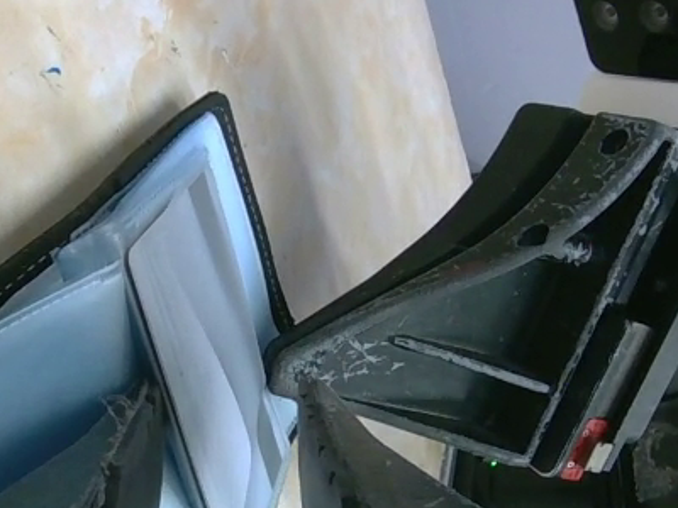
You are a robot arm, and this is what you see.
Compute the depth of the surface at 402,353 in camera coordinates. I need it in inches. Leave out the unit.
8.1
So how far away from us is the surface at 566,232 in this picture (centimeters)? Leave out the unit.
20.3
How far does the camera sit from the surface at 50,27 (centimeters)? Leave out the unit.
15.0
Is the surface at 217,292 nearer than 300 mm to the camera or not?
Yes
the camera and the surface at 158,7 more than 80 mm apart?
Yes
